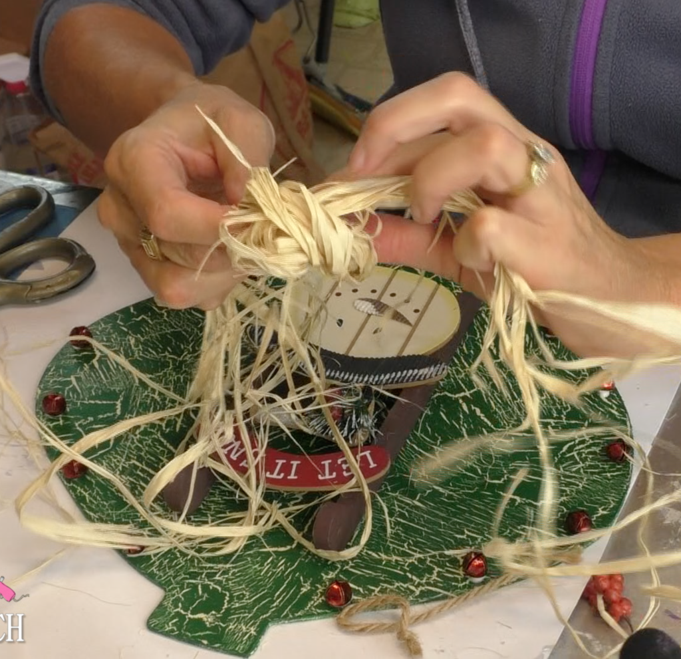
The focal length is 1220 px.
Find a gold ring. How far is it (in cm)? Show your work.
Pixel: (534, 169)
Opposite edges: (519, 196), (546, 146)
Size in the image = √((546 − 519)² + (196 − 146)²) = 57 px
Actual size ≈ 2.4 cm
Depth = focal length × actual size / size in the image = 1220 × 2.4 / 57 = 51.4 cm
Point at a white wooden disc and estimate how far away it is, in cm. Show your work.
Pixel: (387, 330)
Opposite edges: (327, 318), (459, 312)
Size in the image = √((459 − 327)² + (318 − 312)²) = 132 px
Actual size ≈ 7.6 cm
Depth = focal length × actual size / size in the image = 1220 × 7.6 / 132 = 70.2 cm
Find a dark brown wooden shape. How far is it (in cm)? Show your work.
Pixel: (390, 437)
Opposite edges: (322, 548), (477, 298)
Size in the image = √((477 − 322)² + (548 − 298)²) = 294 px
Actual size ≈ 15.2 cm
Depth = focal length × actual size / size in the image = 1220 × 15.2 / 294 = 63.1 cm
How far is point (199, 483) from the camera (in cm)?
62.7
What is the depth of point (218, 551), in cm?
60.2
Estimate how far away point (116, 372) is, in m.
0.703
